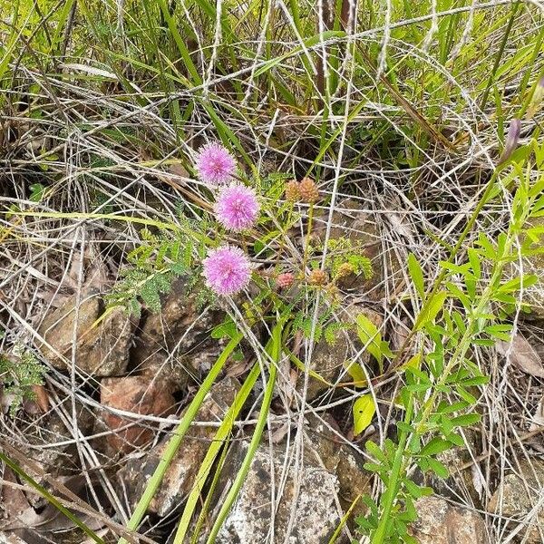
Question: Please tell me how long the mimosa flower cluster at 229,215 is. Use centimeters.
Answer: 7.0 centimeters

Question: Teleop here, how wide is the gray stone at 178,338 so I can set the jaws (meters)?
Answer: 0.041 meters

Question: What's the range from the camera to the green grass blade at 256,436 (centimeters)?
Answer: 35.9 centimeters

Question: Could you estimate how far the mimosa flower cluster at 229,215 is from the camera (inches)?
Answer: 14.9 inches

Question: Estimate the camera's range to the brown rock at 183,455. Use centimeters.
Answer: 38.2 centimeters

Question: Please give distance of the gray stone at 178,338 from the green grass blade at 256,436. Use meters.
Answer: 0.076 meters

